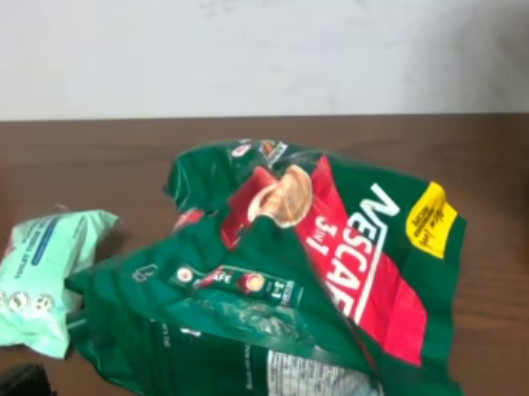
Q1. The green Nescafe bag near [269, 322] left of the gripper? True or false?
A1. true

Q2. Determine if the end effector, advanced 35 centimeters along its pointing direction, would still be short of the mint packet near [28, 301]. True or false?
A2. false

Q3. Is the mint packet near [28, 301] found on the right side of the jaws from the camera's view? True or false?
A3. false

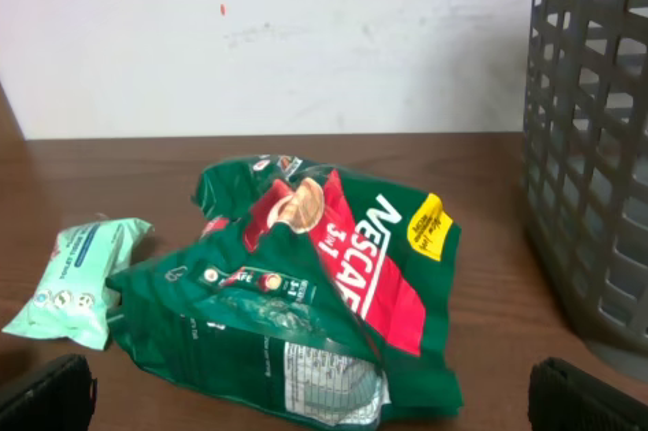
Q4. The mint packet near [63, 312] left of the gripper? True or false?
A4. true

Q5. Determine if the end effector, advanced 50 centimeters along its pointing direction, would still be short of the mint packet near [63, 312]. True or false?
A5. false

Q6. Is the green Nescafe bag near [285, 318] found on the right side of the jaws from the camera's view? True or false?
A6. false

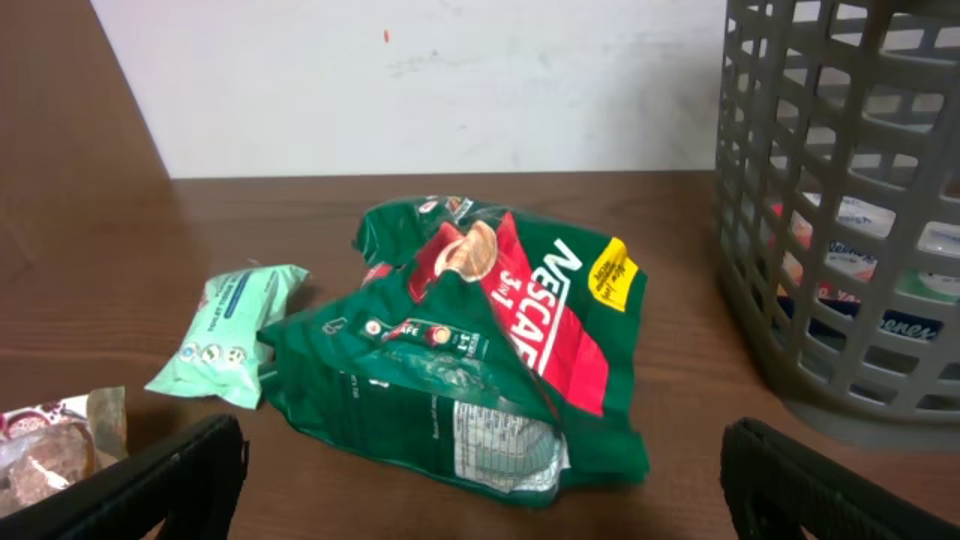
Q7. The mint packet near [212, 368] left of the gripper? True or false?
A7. true

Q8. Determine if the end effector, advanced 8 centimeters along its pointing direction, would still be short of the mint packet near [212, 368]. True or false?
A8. true

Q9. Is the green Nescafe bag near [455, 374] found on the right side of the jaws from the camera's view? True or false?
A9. false

